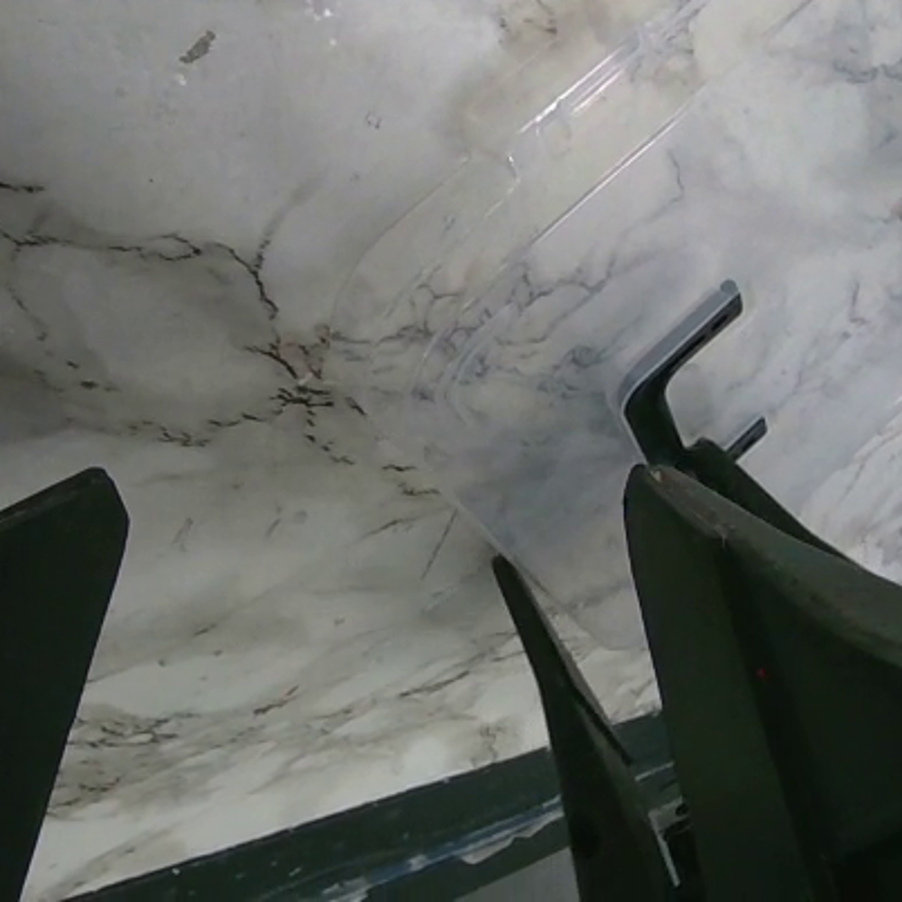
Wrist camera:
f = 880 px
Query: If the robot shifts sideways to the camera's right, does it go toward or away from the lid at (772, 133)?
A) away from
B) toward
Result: B) toward
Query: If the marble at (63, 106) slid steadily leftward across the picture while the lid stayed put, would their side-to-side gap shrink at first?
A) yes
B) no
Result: B) no
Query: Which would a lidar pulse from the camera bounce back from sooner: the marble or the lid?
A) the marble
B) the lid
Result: A) the marble
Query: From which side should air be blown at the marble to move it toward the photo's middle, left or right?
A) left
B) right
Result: A) left
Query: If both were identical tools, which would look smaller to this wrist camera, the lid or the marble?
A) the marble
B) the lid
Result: B) the lid
